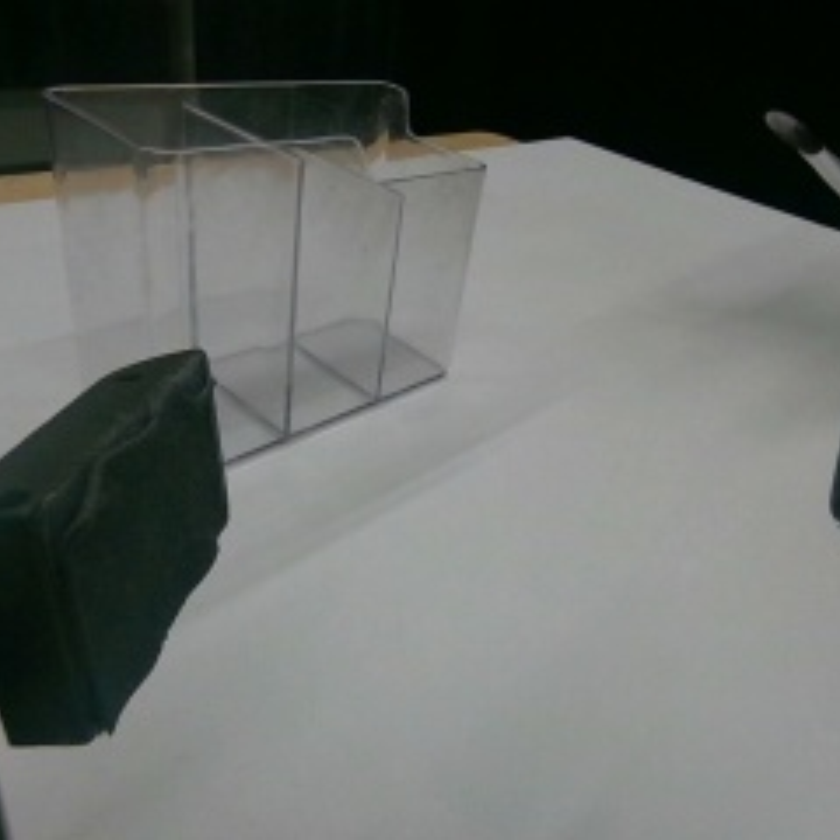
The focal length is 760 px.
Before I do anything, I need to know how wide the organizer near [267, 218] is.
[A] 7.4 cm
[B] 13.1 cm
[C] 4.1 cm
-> B
